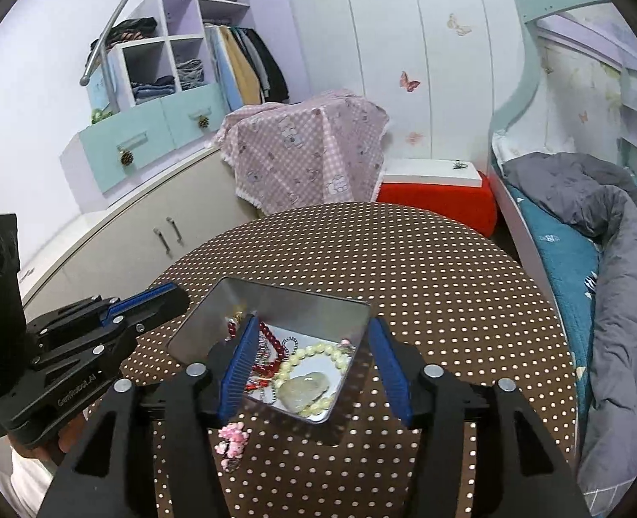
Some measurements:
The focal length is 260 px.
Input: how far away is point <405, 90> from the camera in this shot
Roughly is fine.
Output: 121 centimeters
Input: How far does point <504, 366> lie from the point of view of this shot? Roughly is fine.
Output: 17 centimeters
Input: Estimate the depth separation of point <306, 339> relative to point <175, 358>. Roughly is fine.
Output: 7 centimeters
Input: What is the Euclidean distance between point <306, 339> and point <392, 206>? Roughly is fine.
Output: 26 centimeters
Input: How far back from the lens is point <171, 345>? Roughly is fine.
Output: 18 centimeters
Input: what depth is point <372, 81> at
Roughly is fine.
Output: 124 centimeters
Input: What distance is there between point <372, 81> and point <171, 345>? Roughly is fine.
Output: 159 centimeters
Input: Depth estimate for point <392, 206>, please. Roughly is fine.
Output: 40 centimeters
